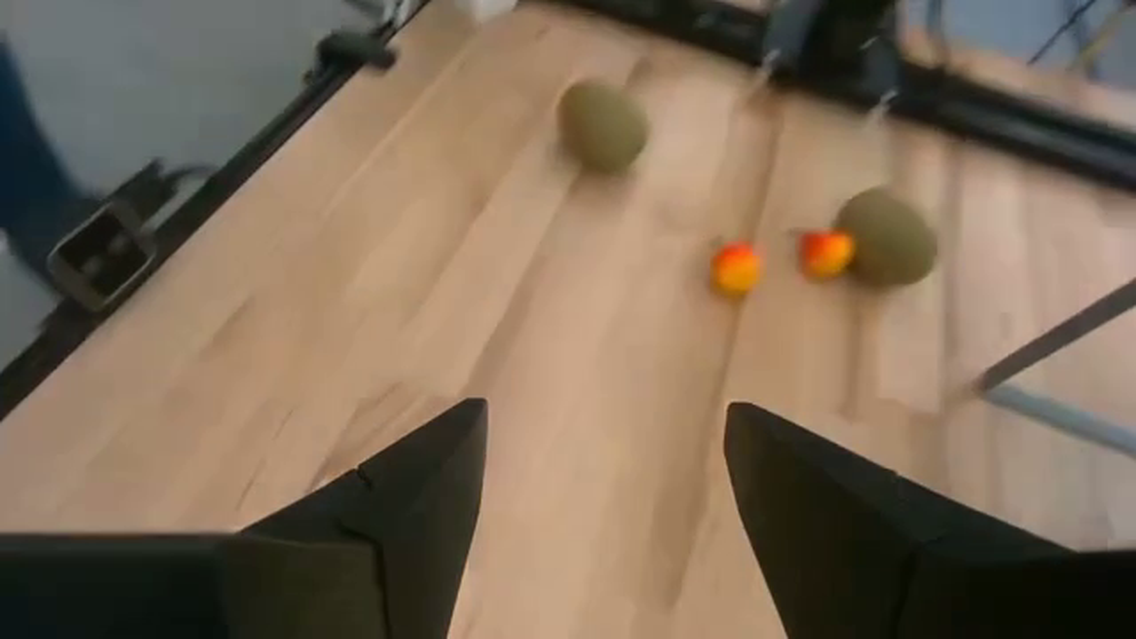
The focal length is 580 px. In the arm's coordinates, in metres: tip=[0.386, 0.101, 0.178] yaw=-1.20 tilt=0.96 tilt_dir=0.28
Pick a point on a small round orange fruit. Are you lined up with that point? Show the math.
Small round orange fruit: at (826, 245)
Spot straight below the gripper: (534, 597)
Error right in the image ≈ 0.186 m
Error up in the image ≈ 0.217 m
Image right, in the arm's axes = (cos(yaw), sin(yaw)) = (cos(-1.20), sin(-1.20)) = (0.362, -0.932)
Image up, in the arm's axes = (-sin(yaw), cos(yaw)) = (0.932, 0.362)
Move = error right × image right + error up × image up = 0.186 × (0.362, -0.932) + 0.217 × (0.932, 0.362) = (0.270, -0.095) m
New position = tip + move = (0.386, 0.101) + (0.270, -0.095) = (0.656, 0.006) m
Distance to move = √(0.270² + (-0.095)²) = 0.286 m
Lined up (within 0.02 m)? 0.286 ≥ 0.02, so no
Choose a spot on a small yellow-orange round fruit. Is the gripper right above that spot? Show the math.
Small yellow-orange round fruit: at (735, 263)
Spot straight below the gripper: (534, 597)
Error right in the image ≈ 0.120 m
Error up in the image ≈ 0.195 m
Image right, in the arm's axes = (cos(yaw), sin(yaw)) = (cos(-1.20), sin(-1.20)) = (0.362, -0.932)
Image up, in the arm's axes = (-sin(yaw), cos(yaw)) = (0.932, 0.362)
Move = error right × image right + error up × image up = 0.120 × (0.362, -0.932) + 0.195 × (0.932, 0.362) = (0.225, -0.041) m
New position = tip + move = (0.386, 0.101) + (0.225, -0.041) = (0.611, 0.060) m
Distance to move = √(0.225² + (-0.041)²) = 0.229 m
Lined up (within 0.02 m)? 0.229 ≥ 0.02, so no
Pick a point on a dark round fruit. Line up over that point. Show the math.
Dark round fruit: at (897, 245)
Spot straight below the gripper: (534, 597)
Error right in the image ≈ 0.230 m
Error up in the image ≈ 0.214 m
Image right, in the arm's axes = (cos(yaw), sin(yaw)) = (cos(-1.20), sin(-1.20)) = (0.362, -0.932)
Image up, in the arm's axes = (-sin(yaw), cos(yaw)) = (0.932, 0.362)
Move = error right × image right + error up × image up = 0.230 × (0.362, -0.932) + 0.214 × (0.932, 0.362) = (0.283, -0.137) m
New position = tip + move = (0.386, 0.101) + (0.283, -0.137) = (0.669, -0.036) m
Distance to move = √(0.283² + (-0.137)²) = 0.314 m
Already lined up (within 0.02 m)? 0.314 ≥ 0.02, so no
